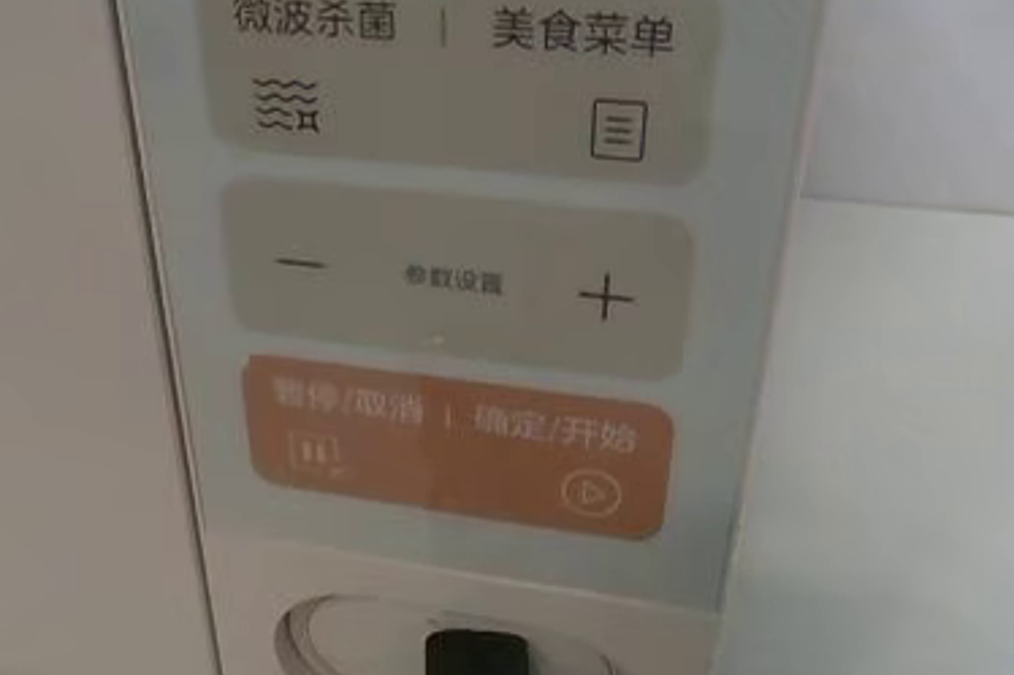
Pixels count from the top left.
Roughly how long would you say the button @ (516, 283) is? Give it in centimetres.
6 centimeters

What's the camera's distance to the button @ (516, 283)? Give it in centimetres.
13 centimeters

